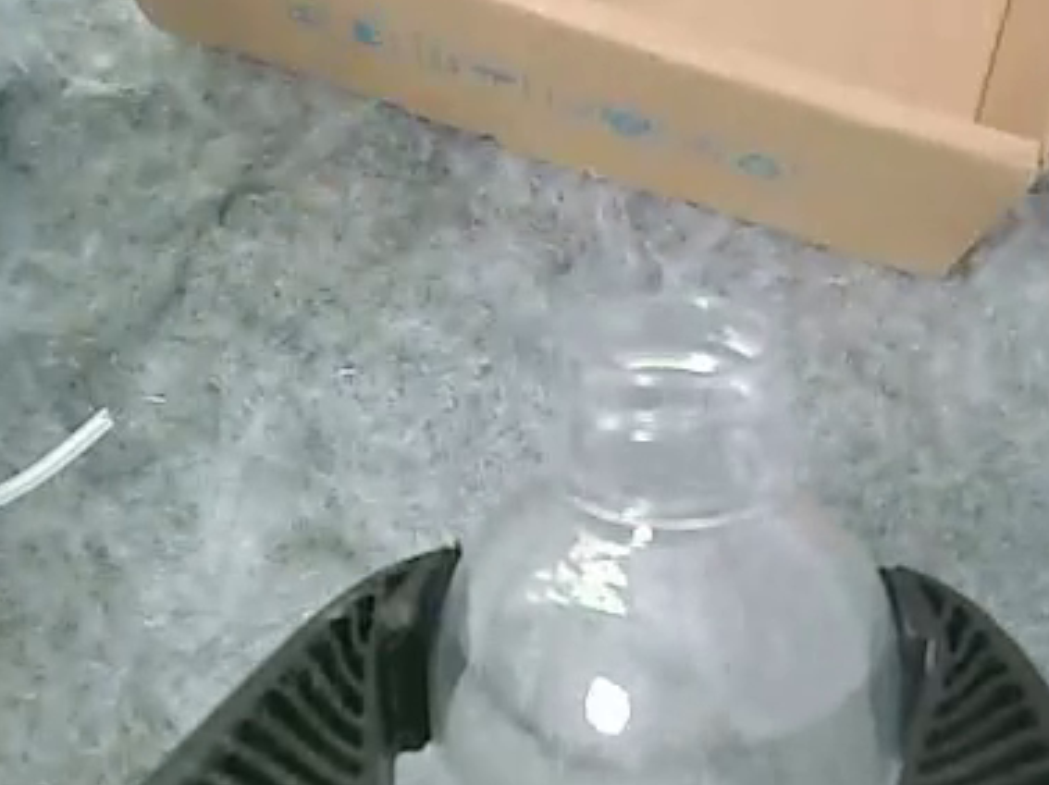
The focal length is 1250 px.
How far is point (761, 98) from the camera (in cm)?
18.0
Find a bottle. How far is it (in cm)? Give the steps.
Position in the image: (670, 667)
Edge pixels: (434, 680), (897, 680)
Span in the image = 897 - 434 = 463 px
Actual span ≈ 4.6 cm
Depth = focal length · actual span / span in the image = 1250 · 4.6 / 463 = 12.4 cm
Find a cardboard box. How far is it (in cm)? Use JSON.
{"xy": [836, 15], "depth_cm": 23.8}
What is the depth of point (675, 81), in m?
0.18
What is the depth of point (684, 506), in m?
0.13
